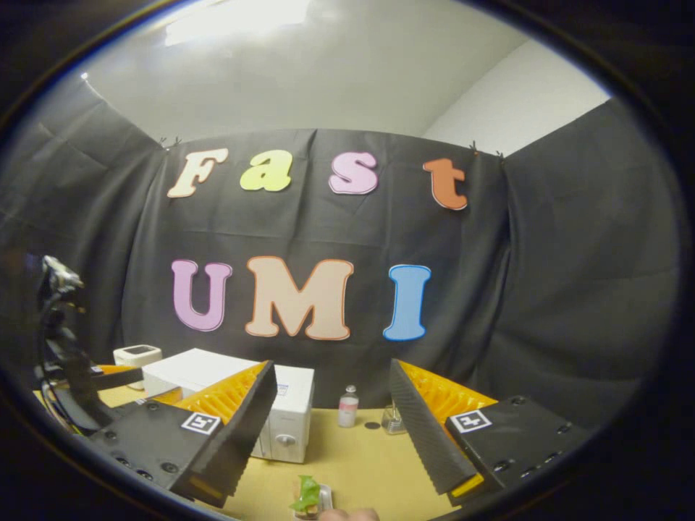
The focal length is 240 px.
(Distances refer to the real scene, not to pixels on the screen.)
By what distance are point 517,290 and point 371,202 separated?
707mm

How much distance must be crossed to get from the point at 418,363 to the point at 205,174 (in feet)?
4.197

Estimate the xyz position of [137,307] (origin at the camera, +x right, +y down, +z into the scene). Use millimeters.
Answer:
(-937, 232, 700)

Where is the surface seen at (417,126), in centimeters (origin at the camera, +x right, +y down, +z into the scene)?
(75.7, -160.4, 199.4)

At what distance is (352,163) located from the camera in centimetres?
90.0

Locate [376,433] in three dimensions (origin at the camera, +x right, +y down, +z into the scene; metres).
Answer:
(0.110, 0.654, 0.572)

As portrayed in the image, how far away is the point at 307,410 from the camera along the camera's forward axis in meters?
0.384

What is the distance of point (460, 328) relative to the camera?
79.8 cm

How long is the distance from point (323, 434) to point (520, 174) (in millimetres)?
1388

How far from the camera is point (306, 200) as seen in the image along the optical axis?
0.859 metres

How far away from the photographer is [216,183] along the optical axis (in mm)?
841

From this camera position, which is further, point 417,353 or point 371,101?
point 371,101

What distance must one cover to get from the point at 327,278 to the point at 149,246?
2.719 feet

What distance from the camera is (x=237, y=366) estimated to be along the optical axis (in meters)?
0.575

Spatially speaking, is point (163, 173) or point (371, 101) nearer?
point (163, 173)

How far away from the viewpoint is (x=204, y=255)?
781 mm

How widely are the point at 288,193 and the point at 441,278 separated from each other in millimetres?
701

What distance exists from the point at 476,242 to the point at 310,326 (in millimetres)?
745

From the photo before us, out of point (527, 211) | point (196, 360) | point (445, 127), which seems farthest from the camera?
point (445, 127)

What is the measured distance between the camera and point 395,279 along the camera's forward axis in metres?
0.822

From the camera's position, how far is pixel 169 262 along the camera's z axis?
0.758 metres

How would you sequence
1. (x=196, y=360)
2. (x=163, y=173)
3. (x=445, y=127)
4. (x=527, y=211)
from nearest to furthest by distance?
(x=196, y=360)
(x=527, y=211)
(x=163, y=173)
(x=445, y=127)

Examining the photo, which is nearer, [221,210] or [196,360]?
[196,360]
